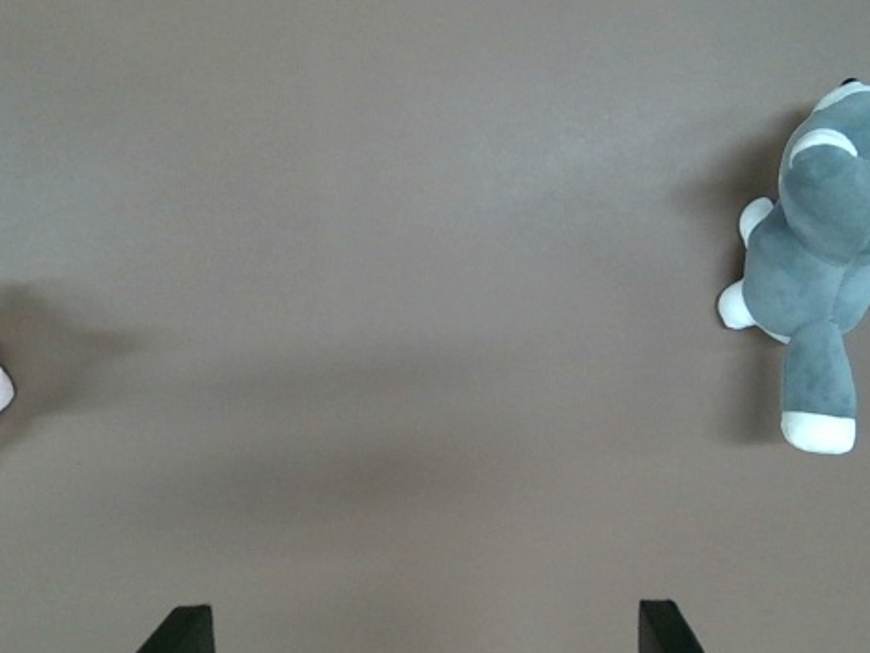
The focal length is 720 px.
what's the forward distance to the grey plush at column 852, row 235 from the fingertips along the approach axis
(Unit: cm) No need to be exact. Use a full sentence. Projected onto the approach axis, the distance from the fingertips to the grey plush at column 852, row 235 comes to 34 cm.
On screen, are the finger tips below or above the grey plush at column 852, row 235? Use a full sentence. In the shot, the finger tips are below the grey plush at column 852, row 235.
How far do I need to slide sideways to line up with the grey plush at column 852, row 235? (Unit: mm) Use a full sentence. The lateral offset of the grey plush at column 852, row 235 from the gripper fingertips is 273 mm right.
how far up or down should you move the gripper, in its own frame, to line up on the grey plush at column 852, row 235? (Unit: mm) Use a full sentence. In the tool frame, the vertical correction needed to align with the grey plush at column 852, row 235 is 100 mm up.
